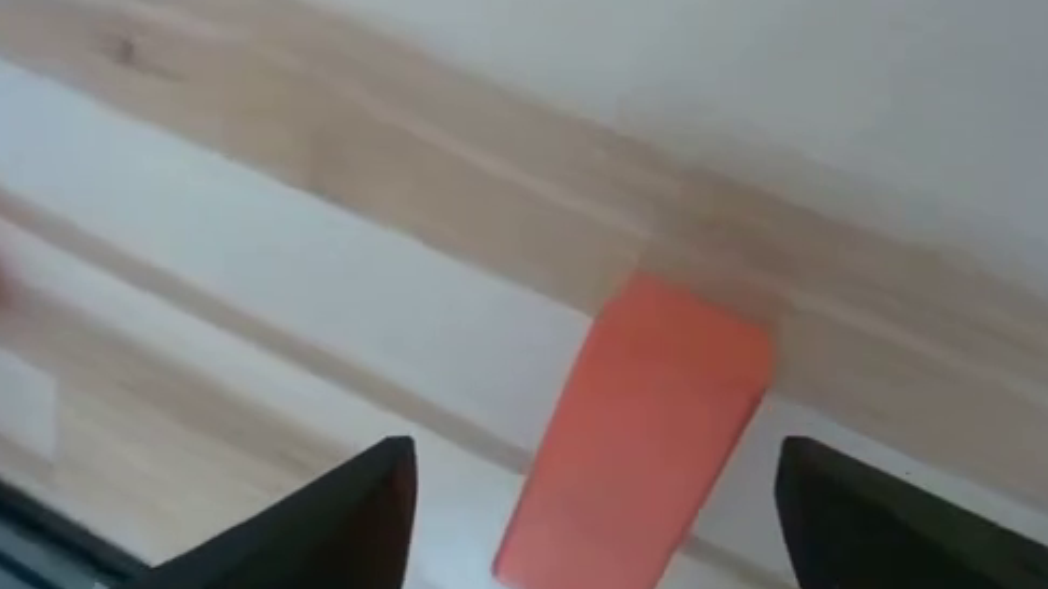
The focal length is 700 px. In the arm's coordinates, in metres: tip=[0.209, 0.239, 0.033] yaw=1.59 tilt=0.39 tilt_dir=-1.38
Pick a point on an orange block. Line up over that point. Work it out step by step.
Orange block: pixel (667, 385)
Going straight down, the gripper lands at: (622, 433)
Offset right in the image ≈ 0.007 m
Offset up in the image ≈ 0.010 m
Image right, in the arm's axes = (cos(yaw), sin(yaw)) = (cos(1.59), sin(1.59)) = (-0.019, 1.000)
Image up, in the arm's axes = (-sin(yaw), cos(yaw)) = (-1.000, -0.019)
Move = offset right * image right + offset up * image up = 0.007 * (-0.019, 1.000) + 0.010 * (-1.000, -0.019) = (-0.010, 0.007) m
Goal = tip + move = (0.209, 0.239) + (-0.010, 0.007) = (0.199, 0.246) m
Length of the move = sqrt((-0.010)^2 + 0.007^2) = 0.012 m
Lined up to begin with (within 0.02 m)? 0.012 < 0.02, so yes
